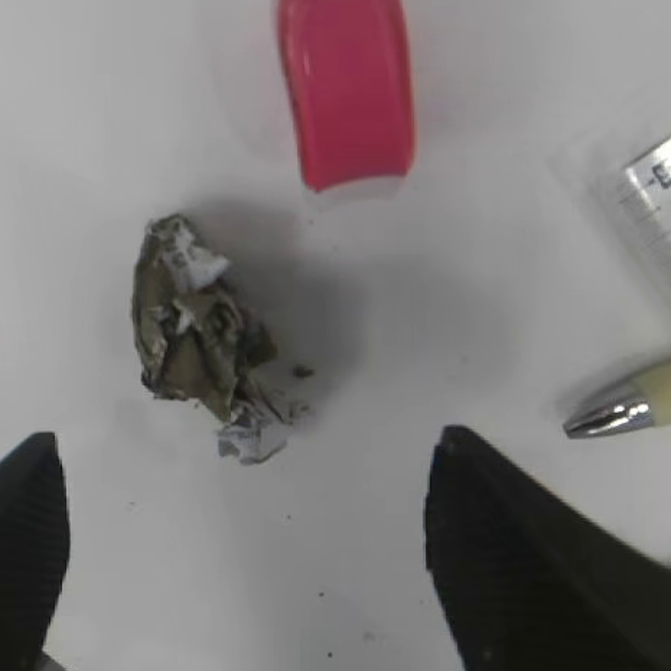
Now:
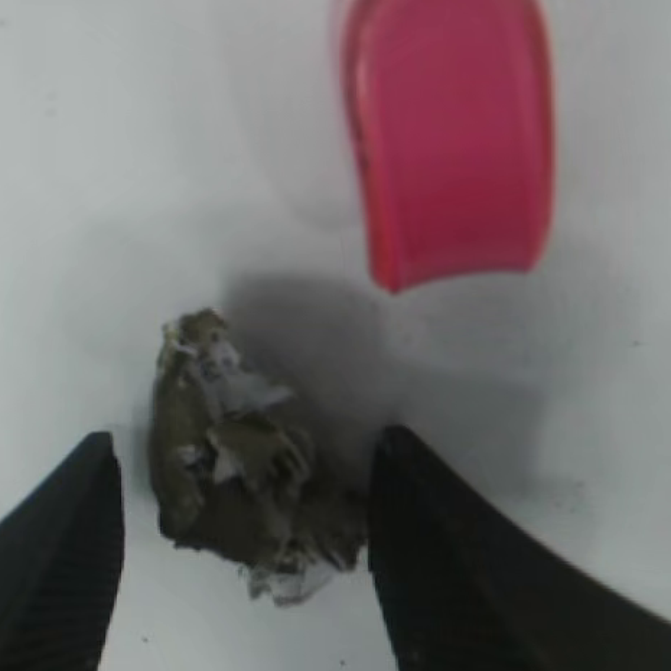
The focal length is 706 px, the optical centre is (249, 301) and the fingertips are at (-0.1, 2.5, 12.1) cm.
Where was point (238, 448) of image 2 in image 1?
[192, 305]
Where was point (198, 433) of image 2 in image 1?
[167, 300]
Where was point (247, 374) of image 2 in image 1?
[197, 248]
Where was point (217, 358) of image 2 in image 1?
[181, 245]
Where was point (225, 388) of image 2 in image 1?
[189, 272]
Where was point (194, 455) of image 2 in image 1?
[162, 314]
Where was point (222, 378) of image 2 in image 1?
[187, 265]
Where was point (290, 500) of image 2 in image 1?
[230, 345]
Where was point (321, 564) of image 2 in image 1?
[273, 423]
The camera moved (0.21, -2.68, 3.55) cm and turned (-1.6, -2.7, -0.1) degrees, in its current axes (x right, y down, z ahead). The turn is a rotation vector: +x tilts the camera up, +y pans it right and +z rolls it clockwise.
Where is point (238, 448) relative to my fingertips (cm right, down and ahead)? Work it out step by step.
Match in image 1: (192, 305)
Lens distortion: small
Without the rotation = (192, 305) rotated by (1.6, 2.7, 0.1) degrees = (225, 285)
Parallax in y = 285 − 448 = -163 px
Pixels from centre = 285 − 301 = -16 px
Depth = (focal length × move down − pixels from centre × move ahead) / parallax = (706 × (-2.68) − (-16) × 3.55) / (-163) = (-1892.08 − (-56.8)) / (-163) = -1835.28 / (-163) = 11.3 cm
Right of the camera = (x − centre x) × depth / focal length = (238 − 249) × 11.3 / 706 = -0.2 cm
Down from the camera = (y − centre y) × depth / focal length = (448 − 301) × 11.3 / 706 = 2.4 cm
Offset = (right, down, depth) − fingertips = (-0.2, 2.4, 11.3) − (-0.1, 2.5, 12.1) = (-0.1, -0.1, -0.8) cm
Would the fingertips close on that exact spot? yes
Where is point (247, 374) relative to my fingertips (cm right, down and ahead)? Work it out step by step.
Match in image 1: (197, 248)
Lens distortion: small
Without the rotation = (197, 248) rotated by (1.6, 2.7, 0.1) degrees = (230, 228)
Parallax in y = 228 − 374 = -146 px
Pixels from centre = 228 − 301 = -73 px
Depth = (focal length × move down − pixels from centre × move ahead) / parallax = (706 × (-2.68) − (-73) × 3.55) / (-146) = (-1892.08 − (-259.15)) / (-146) = -1632.93 / (-146) = 11.2 cm
Right of the camera = (x − centre x) × depth / focal length = (247 − 249) × 11.2 / 706 = 0.0 cm
Down from the camera = (y − centre y) × depth / focal length = (374 − 301) × 11.2 / 706 = 1.2 cm
Offset = (right, down, depth) − fingertips = (0.0, 1.2, 11.2) − (-0.1, 2.5, 12.1) = (0.1, -1.3, -0.9) cm
Would the fingertips close on that exact spot? maybe
